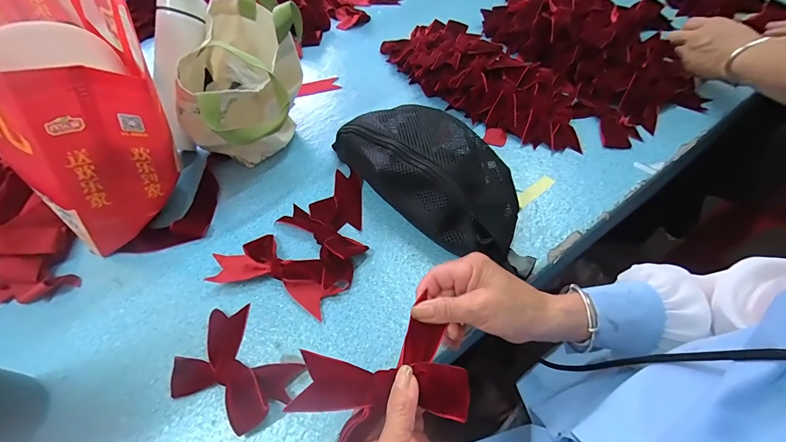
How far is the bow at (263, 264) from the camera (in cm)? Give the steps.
Edges: (214, 254), (331, 295)
Actual span ≈ 14.9 cm
Span in pixels = √((331 − 214)² + (295 − 254)²) = 124 px
Focal length ≈ 350 px
Depth = focal length × actual span ÷ span in pixels = 350 × 14.9 ÷ 124 = 42.1 cm
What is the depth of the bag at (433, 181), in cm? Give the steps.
Edges: (353, 118), (530, 274)
Actual span ≈ 30.3 cm
Span in pixels = √((530 − 353)² + (274 − 118)²) = 236 px
Depth = focal length × actual span ÷ span in pixels = 350 × 30.3 ÷ 236 = 44.9 cm
